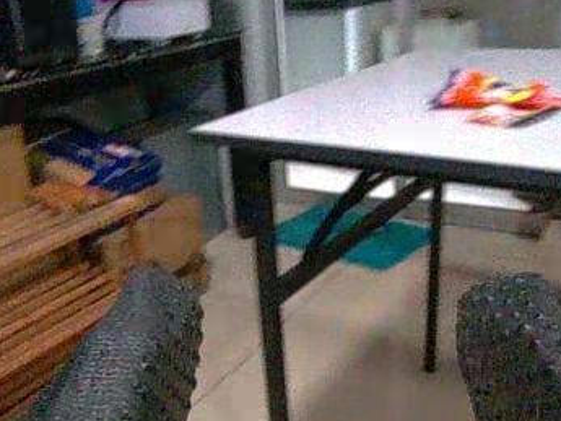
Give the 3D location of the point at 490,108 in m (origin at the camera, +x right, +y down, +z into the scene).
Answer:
(0.234, -0.114, 0.736)

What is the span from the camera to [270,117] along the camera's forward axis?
0.788 meters

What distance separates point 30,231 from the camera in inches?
44.69

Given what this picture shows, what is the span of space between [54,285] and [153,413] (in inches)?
52.19

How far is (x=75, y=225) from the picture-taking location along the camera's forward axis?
1.133 m

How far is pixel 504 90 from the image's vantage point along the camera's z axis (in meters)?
0.762

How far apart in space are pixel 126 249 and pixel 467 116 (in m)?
0.913

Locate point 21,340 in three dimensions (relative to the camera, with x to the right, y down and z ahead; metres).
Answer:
(-0.461, 0.232, 1.147)

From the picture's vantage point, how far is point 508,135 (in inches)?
25.72

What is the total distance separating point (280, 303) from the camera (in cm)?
83.8

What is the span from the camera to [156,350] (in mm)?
75

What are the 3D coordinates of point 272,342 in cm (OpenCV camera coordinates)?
(-1.2, 17.3, 84.5)

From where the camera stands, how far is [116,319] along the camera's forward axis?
0.264ft

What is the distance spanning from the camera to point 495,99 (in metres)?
0.741
